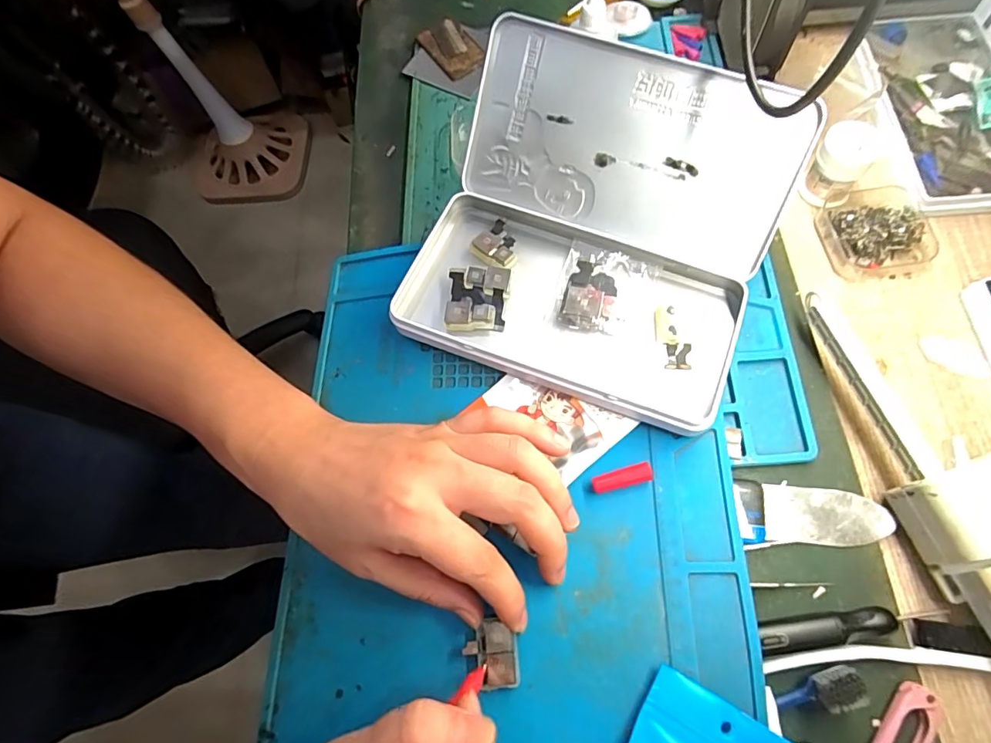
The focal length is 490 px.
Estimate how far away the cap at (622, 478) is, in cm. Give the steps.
Edges: (590, 487), (652, 470)
Physical size ≈ 3.5 cm
Apparent size = √((652 − 590)² + (487 − 470)²) = 64 px
Depth = focal length × physical size ÷ apparent size = 490 × 3.5 ÷ 64 = 26.8 cm
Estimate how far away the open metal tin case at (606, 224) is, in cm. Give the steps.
Edges: (672, 56), (551, 389)
Physical size ≈ 20.8 cm
Apparent size = √((672 − 551)² + (389 − 56)²) = 354 px
Depth = focal length × physical size ÷ apparent size = 490 × 20.8 ÷ 354 = 28.8 cm
